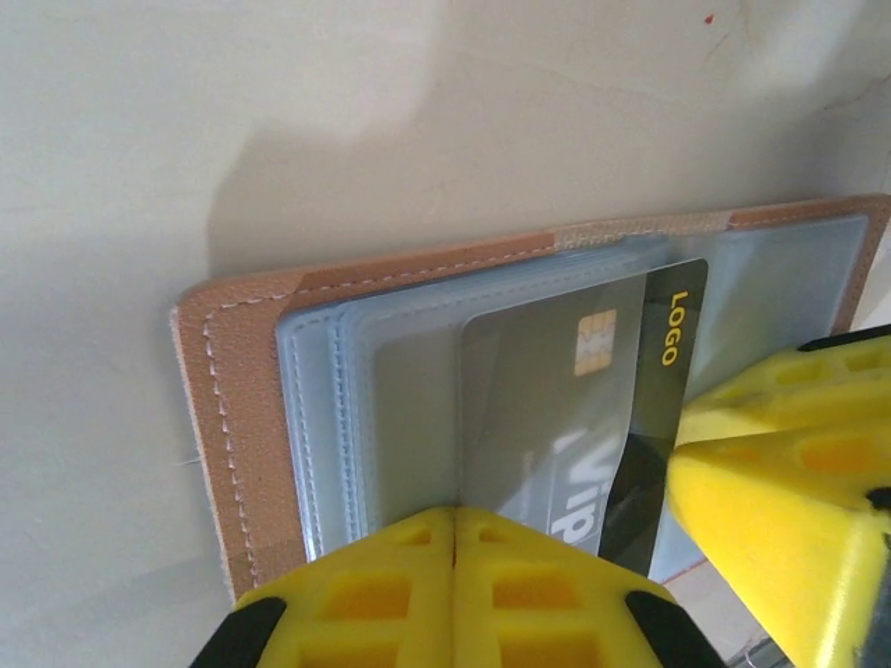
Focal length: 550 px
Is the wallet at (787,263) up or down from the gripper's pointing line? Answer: Move the gripper up.
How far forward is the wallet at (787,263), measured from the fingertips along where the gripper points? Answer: 0.051 m along the approach axis.
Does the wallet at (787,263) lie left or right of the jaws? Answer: The answer is right.
